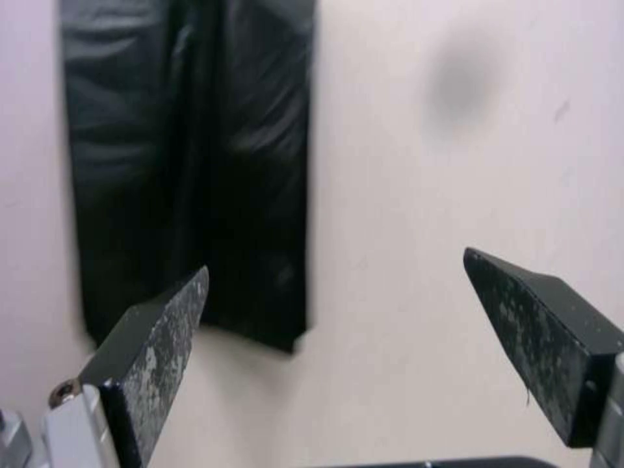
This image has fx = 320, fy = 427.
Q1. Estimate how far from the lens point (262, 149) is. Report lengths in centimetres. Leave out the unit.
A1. 33.5

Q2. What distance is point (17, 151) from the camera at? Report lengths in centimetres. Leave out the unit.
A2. 44.5

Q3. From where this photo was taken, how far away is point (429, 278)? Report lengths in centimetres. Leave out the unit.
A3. 39.9

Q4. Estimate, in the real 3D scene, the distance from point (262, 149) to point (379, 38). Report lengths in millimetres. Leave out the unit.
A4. 181

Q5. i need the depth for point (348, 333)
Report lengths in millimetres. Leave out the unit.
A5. 416

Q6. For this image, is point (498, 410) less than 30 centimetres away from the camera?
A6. No

